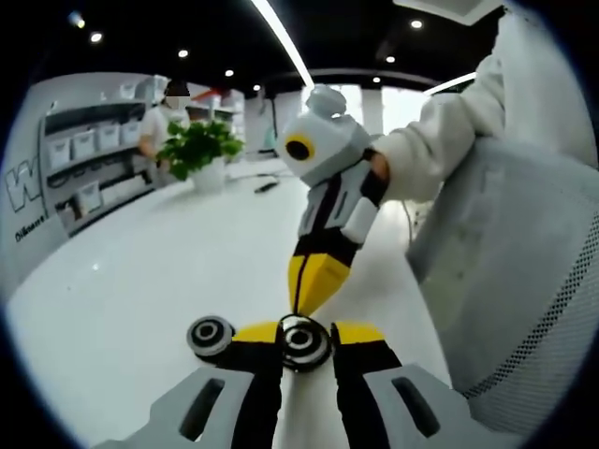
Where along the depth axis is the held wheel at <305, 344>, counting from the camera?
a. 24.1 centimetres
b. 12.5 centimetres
b
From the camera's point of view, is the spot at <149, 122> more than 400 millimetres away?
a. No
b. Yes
b
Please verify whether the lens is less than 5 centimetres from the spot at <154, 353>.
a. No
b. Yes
a
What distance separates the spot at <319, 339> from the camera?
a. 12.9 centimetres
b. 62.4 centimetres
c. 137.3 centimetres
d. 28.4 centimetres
a
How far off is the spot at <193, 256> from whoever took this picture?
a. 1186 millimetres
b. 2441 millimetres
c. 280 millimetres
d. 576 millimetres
c
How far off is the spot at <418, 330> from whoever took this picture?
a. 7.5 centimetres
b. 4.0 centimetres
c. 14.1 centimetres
c
